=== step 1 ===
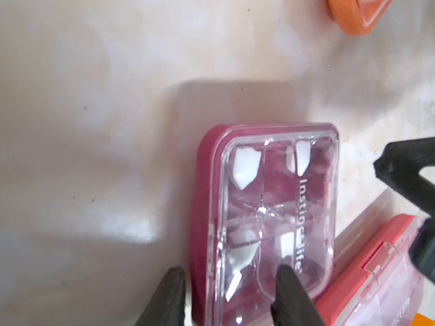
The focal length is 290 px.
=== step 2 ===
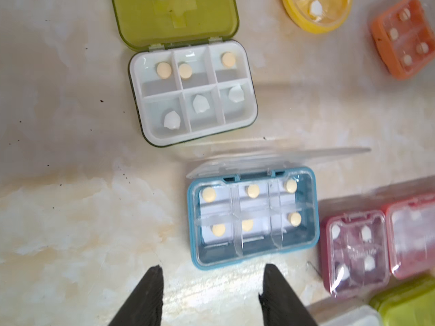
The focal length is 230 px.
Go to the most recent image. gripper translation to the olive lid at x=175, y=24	left by 3cm, up by 9cm, forward by 15cm
